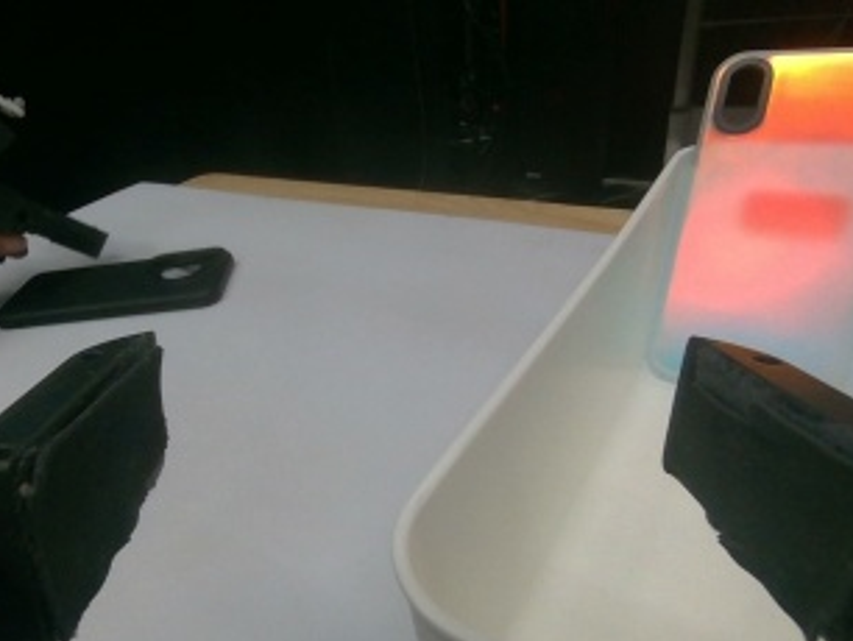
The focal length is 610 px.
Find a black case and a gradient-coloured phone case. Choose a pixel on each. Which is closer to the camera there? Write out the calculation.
Black case: pixel (118, 285), depth ≈ 44.3 cm
Gradient-coloured phone case: pixel (793, 210), depth ≈ 25.1 cm
Depths: 25.1 < 44.3
Closer: gradient-coloured phone case
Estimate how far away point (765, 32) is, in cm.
140.7
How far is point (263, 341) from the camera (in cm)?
36.7
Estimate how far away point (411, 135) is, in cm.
154.8
